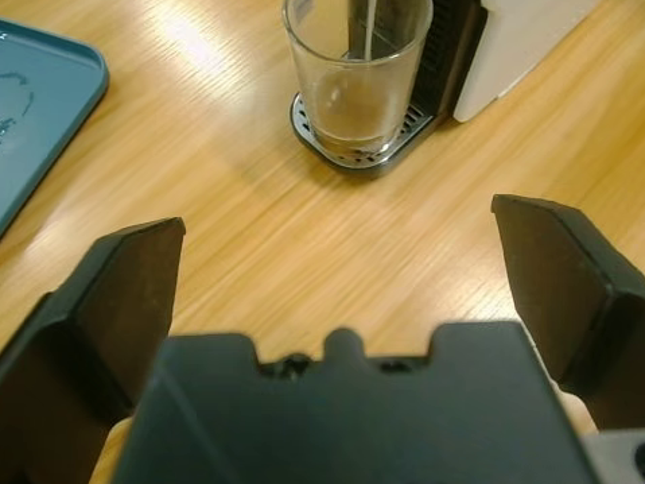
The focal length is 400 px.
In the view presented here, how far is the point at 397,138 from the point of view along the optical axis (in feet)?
0.869

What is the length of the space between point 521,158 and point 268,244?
191 mm

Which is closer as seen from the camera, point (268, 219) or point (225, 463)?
point (225, 463)

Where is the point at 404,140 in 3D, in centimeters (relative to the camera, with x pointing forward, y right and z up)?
(26.5, 5.5, 6.7)

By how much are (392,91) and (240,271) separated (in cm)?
14.6

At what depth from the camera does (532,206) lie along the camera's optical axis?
0.098m

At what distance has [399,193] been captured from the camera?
0.280 meters

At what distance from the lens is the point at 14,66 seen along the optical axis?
13.24 inches

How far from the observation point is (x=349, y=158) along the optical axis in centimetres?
26.1

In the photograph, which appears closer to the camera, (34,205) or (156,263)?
(156,263)

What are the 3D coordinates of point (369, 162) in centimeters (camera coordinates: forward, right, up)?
(26.2, 3.1, 5.2)

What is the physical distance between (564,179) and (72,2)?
1.442 ft

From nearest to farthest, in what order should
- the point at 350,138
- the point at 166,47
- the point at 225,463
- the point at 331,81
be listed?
the point at 225,463, the point at 331,81, the point at 350,138, the point at 166,47

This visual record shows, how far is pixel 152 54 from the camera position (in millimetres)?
338

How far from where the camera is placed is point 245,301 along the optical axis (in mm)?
259

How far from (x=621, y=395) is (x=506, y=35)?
0.715 feet

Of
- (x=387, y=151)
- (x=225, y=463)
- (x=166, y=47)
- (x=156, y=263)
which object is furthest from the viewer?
(x=166, y=47)

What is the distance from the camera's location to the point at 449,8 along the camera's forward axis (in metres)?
0.203

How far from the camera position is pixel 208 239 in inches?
10.86

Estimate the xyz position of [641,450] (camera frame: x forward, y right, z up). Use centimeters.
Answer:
(4.6, 3.9, -2.5)

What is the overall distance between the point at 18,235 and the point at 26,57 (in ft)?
0.534

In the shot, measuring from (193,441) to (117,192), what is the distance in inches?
11.25

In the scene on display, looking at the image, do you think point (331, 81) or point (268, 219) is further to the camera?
point (268, 219)
